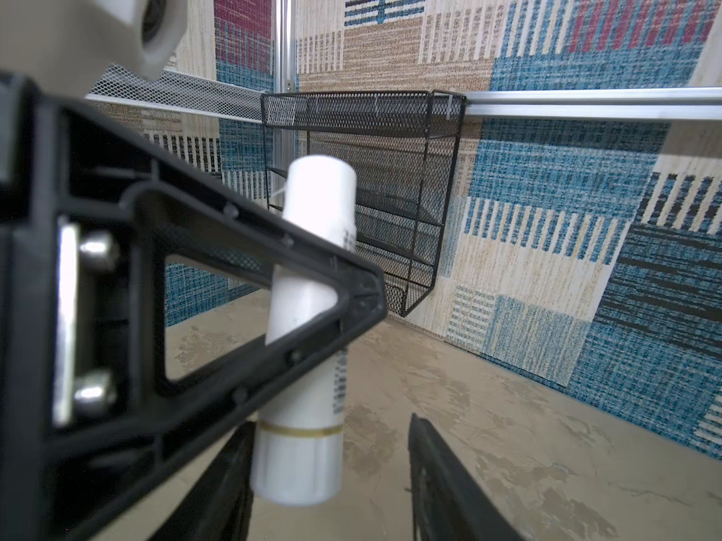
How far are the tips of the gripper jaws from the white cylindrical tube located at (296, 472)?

2.0cm.

